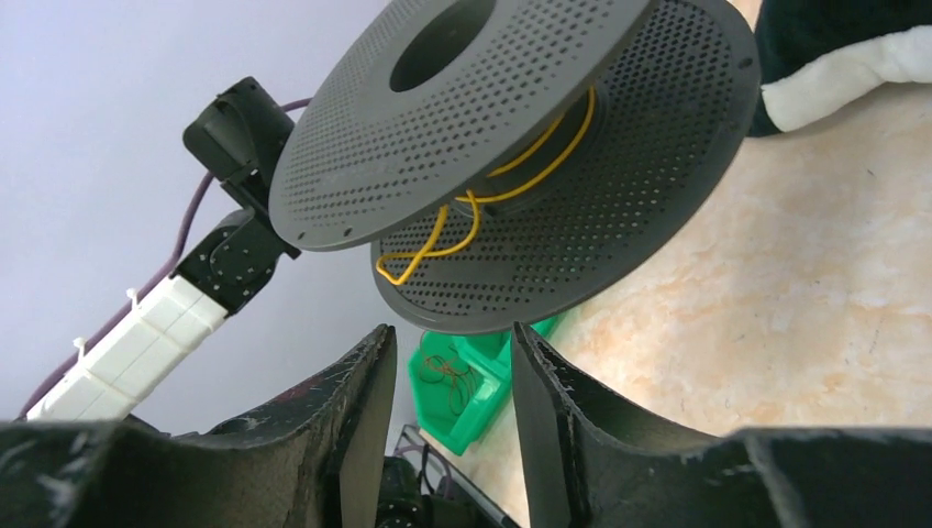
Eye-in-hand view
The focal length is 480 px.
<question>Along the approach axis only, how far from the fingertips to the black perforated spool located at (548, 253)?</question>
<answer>0.04 metres</answer>
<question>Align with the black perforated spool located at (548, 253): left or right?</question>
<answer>Right</answer>
